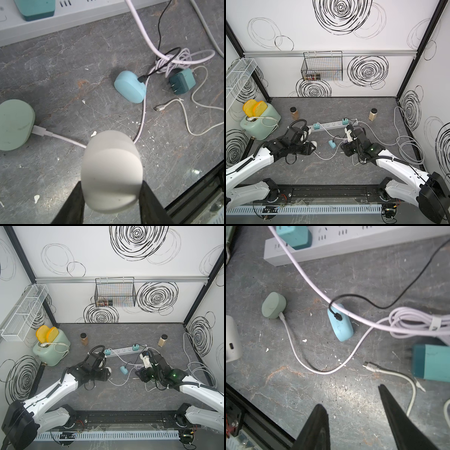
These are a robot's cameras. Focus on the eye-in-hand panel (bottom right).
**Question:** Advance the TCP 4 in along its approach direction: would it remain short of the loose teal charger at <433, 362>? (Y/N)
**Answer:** N

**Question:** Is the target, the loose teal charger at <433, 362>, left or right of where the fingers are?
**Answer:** Right

